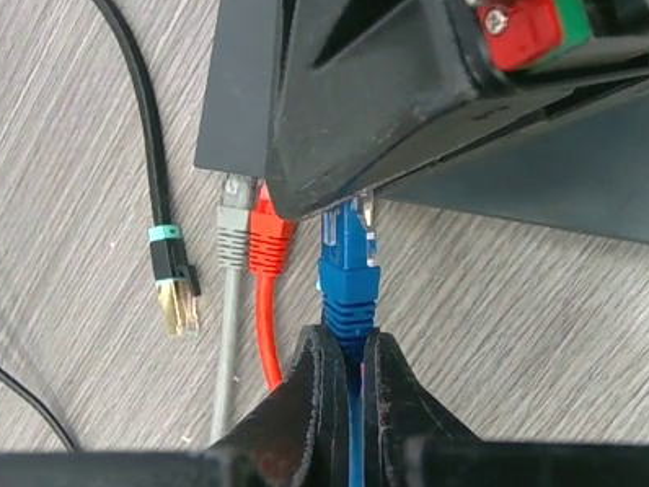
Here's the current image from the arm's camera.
**Question:** Compute the norm of the vector from the grey plug at (232, 225) to the switch at (597, 178). Give it in inches.
**Answer:** 4.8 in

**Question:** Roughly how far is the spot at pixel (191, 261) from the red plug at (269, 240) in the actual scene (inches)?
**Answer:** 1.8 in

**Question:** How long would a straight line from the spot at pixel (625, 261) to the spot at pixel (339, 359) be (inches)?
**Answer:** 4.4 in

**Question:** Can you estimate how far the spot at pixel (553, 196) is from the spot at pixel (186, 267) (inches)?
**Answer:** 5.4 in

**Question:** What's the distance to the red plug at (269, 240) from the camera position (inches)?
**Answer:** 8.8 in

**Question:** Would you say the spot at pixel (186, 267) lies more than 20 in from where the camera is?
**Answer:** No

**Question:** Tell me how far into the scene the switch at (597, 178) sits, measured from the camera. Give it in inches.
**Answer:** 6.7 in

